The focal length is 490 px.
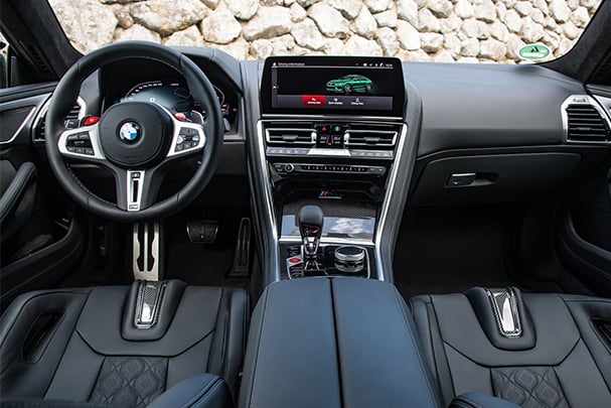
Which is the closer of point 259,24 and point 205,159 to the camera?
point 205,159

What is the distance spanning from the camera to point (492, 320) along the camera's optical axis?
1.48m

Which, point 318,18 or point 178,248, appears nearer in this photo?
point 178,248

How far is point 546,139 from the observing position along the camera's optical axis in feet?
6.10

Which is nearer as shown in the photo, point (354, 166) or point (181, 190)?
point (181, 190)

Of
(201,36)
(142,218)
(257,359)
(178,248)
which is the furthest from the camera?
(201,36)

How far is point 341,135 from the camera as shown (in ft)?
5.58

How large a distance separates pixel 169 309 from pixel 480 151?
4.07 feet

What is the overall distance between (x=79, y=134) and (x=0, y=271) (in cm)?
54

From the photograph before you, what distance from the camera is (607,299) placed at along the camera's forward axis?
1.53 m

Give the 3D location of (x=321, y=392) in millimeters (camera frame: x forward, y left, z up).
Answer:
(896, -29, -342)

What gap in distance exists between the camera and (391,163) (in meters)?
1.70

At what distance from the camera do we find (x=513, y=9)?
5195 mm

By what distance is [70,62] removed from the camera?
187cm

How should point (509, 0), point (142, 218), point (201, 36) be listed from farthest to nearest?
1. point (509, 0)
2. point (201, 36)
3. point (142, 218)

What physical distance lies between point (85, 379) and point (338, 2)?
4.36 meters

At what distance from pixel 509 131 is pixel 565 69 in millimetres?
496

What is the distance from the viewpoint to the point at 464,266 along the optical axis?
2406 millimetres

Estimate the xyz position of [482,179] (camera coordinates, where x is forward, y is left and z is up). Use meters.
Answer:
(2.01, -0.72, 0.10)

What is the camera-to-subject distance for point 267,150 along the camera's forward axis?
1711 millimetres

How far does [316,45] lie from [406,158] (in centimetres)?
310

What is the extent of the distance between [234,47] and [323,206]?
269 cm

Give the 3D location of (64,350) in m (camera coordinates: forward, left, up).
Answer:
(1.35, 0.66, -0.40)
